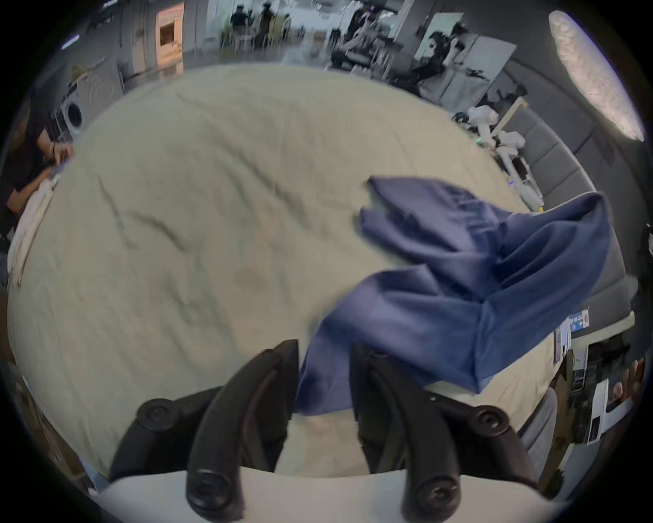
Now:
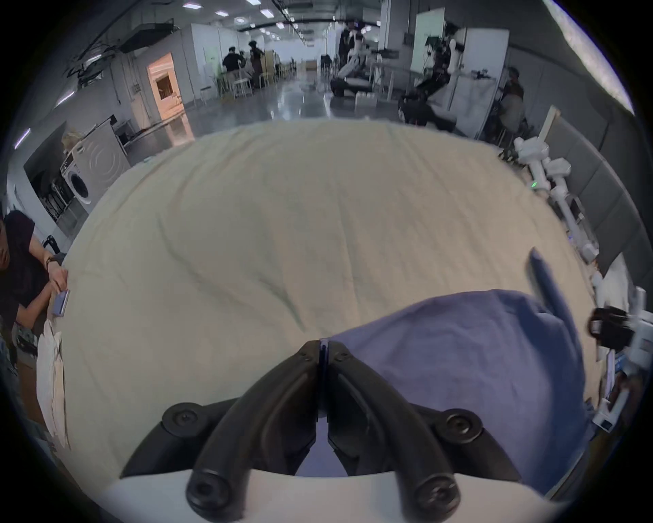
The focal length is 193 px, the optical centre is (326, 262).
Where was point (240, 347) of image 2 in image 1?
[217, 114]
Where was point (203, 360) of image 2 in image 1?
[192, 121]
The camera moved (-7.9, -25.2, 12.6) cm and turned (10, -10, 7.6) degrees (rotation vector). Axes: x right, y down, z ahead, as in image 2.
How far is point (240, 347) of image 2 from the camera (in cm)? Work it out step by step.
Match in image 1: (217, 114)
Lens distortion: too large to triangulate
Depth ≈ 15.8 cm
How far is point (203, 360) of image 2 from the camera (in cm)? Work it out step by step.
Match in image 1: (192, 121)
Lens distortion: too large to triangulate
Depth ≈ 14.7 cm
